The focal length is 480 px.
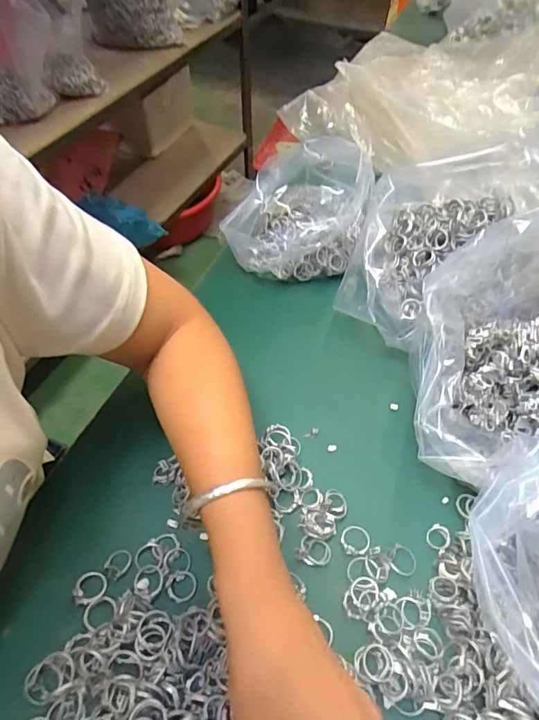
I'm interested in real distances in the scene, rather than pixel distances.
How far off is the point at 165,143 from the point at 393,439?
4.809 feet

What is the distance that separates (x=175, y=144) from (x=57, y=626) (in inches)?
61.47

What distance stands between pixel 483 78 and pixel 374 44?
0.231 meters

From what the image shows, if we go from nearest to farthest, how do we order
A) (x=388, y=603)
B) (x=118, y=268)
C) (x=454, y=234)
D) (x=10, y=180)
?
(x=10, y=180) → (x=118, y=268) → (x=388, y=603) → (x=454, y=234)

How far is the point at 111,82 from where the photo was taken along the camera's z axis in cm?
122.6

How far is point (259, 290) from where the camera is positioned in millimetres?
530

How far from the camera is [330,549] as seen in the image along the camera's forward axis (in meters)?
0.354

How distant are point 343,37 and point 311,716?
2.702 meters

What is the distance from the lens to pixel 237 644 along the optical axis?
0.757 feet

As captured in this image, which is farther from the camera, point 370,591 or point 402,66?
point 402,66

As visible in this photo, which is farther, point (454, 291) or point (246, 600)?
point (454, 291)

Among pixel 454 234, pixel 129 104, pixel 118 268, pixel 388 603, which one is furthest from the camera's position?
pixel 129 104

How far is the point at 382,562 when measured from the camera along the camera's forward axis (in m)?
0.345

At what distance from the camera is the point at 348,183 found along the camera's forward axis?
492 millimetres

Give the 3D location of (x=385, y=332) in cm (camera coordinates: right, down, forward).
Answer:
(11.0, -2.6, 45.2)

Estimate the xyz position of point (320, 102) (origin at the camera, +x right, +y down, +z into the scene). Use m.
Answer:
(0.069, -0.349, 0.645)

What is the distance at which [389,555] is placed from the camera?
348 millimetres

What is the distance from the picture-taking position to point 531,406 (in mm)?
347

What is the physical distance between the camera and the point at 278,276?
518mm

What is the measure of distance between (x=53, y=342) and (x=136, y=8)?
3.853 feet

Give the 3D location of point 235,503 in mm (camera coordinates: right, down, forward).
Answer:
(-20, 83, 275)

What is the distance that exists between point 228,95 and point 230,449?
199.9cm

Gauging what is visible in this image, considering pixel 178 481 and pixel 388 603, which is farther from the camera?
pixel 178 481
